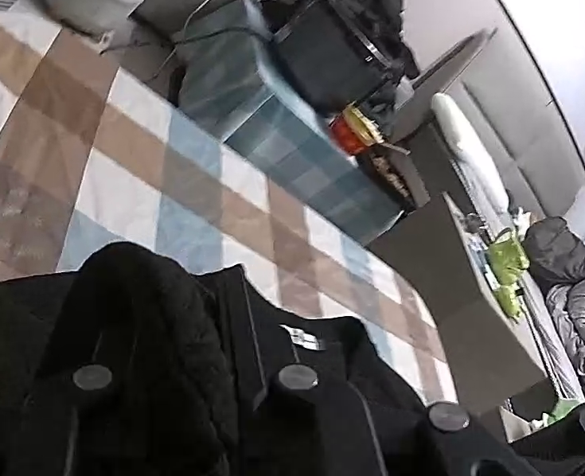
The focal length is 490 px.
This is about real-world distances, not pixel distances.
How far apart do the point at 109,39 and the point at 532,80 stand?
3.025m

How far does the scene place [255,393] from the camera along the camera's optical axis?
0.089 m

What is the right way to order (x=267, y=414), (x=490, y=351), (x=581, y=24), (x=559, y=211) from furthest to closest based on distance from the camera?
(x=559, y=211)
(x=581, y=24)
(x=490, y=351)
(x=267, y=414)

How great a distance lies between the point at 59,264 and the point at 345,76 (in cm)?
108.9

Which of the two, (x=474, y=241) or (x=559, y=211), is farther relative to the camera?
(x=559, y=211)

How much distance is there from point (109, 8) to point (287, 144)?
0.674 m

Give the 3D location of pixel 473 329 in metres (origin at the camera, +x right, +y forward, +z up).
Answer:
(0.396, 1.008, -0.208)

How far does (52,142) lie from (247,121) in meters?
0.905

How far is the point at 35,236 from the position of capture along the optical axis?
275mm

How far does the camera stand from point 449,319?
1.034 m

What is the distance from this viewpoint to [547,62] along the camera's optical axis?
10.217 ft

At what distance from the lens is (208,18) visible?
1.541 meters

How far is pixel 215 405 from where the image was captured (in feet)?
0.287

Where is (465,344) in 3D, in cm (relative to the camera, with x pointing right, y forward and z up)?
(38.4, 101.8, -24.0)

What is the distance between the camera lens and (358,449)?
0.070 metres

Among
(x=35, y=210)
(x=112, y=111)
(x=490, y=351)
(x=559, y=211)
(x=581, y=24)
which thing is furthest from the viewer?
(x=559, y=211)

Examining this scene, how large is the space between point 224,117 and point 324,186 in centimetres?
35.3

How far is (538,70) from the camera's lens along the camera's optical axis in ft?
10.284

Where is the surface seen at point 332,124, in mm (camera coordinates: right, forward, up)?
(116, 1348, 312)

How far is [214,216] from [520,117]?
354.9 cm

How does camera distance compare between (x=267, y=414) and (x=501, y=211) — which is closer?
(x=267, y=414)

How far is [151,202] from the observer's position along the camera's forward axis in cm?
38.7

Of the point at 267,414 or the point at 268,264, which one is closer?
the point at 267,414
